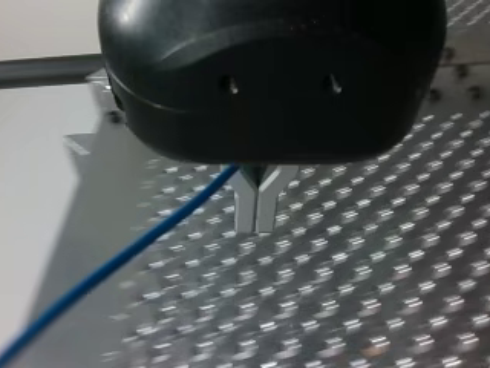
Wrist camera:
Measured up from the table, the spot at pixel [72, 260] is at 0.000 meters.
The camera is 0.205 meters above the table.
